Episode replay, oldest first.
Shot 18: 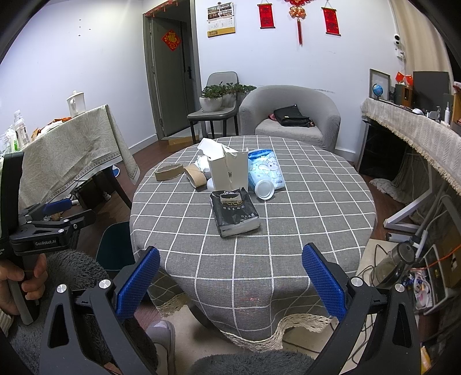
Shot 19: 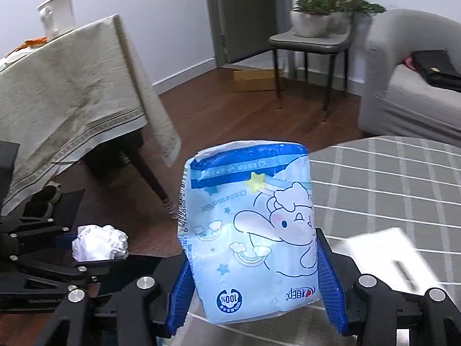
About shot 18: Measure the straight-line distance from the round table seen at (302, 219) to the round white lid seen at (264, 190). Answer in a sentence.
It's about 0.076 m.
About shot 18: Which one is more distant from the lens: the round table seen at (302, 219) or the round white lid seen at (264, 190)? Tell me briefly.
the round white lid
